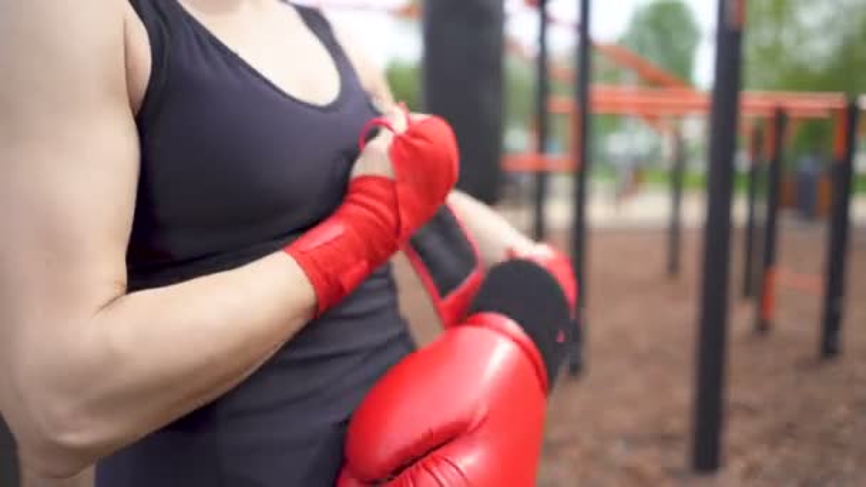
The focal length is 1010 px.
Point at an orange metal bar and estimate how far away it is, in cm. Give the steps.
Position in the image: (695, 103)
Opposite edges: (550, 100), (843, 106)
Size in pixels = sqrt((843 - 550)**2 + (106 - 100)**2) = 293 px
True size ~ 115.8 cm
Distance from the camera = focal length * true size / size in pixels = 1010 * 115.8 / 293 = 399.2 cm
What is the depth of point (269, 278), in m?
0.959
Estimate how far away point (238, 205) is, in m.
1.006
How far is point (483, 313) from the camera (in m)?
1.116
